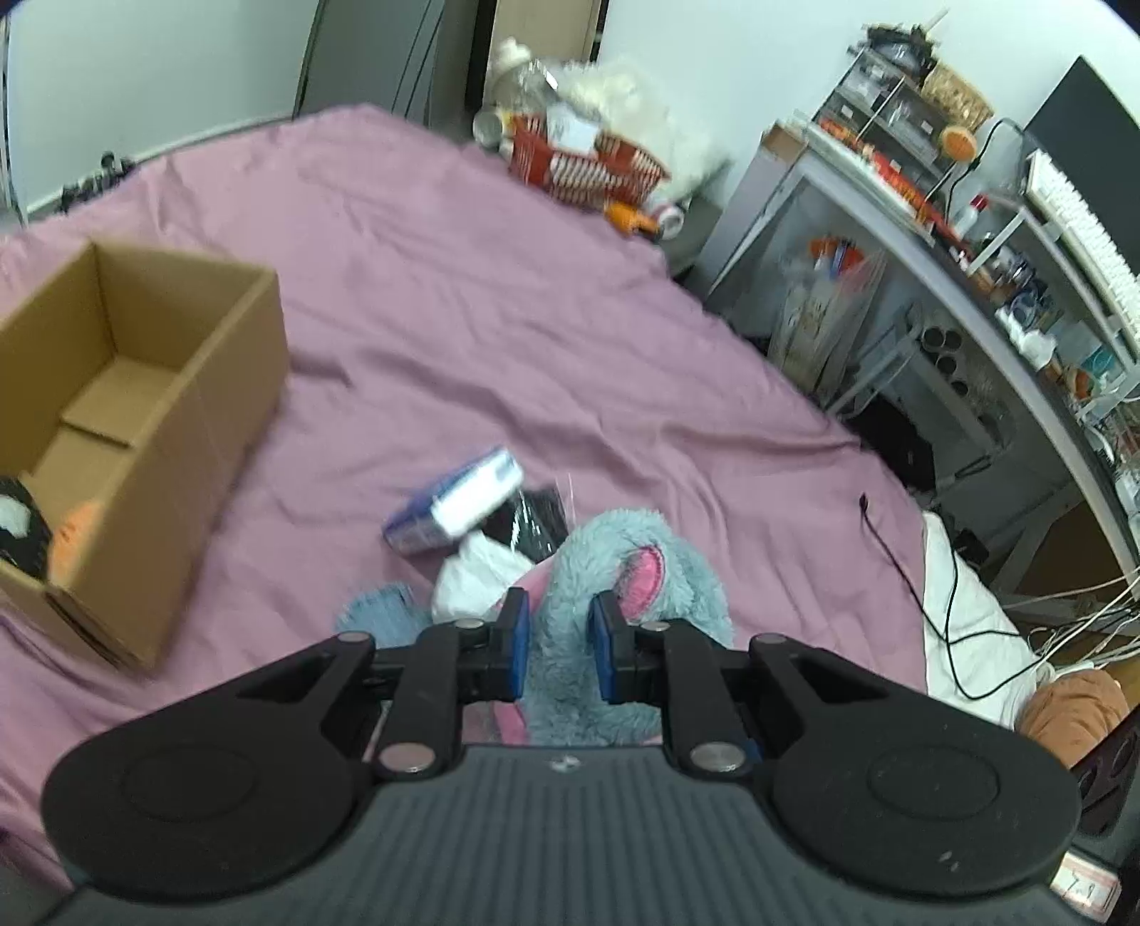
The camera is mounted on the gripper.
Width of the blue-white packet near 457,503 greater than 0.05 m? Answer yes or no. No
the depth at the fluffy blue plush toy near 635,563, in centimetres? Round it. 15 cm
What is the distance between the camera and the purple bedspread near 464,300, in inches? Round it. 16 in
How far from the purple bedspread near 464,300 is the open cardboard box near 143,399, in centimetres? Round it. 25 cm
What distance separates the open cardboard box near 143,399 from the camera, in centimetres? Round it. 25 cm
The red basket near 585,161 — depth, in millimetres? 550 mm
